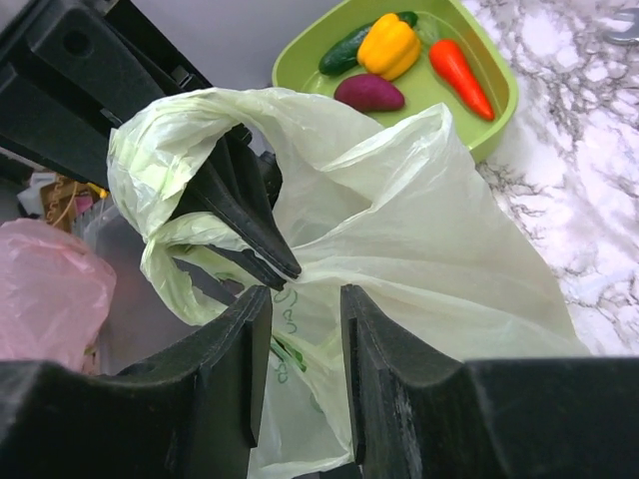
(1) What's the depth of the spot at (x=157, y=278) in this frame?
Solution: 14.9 centimetres
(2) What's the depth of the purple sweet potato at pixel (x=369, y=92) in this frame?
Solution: 57.7 centimetres
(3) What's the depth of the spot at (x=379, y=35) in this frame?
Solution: 56.3 centimetres
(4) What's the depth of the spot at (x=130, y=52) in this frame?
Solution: 14.1 centimetres
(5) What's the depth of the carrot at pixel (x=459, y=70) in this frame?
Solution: 52.4 centimetres
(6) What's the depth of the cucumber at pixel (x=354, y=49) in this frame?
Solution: 62.0 centimetres
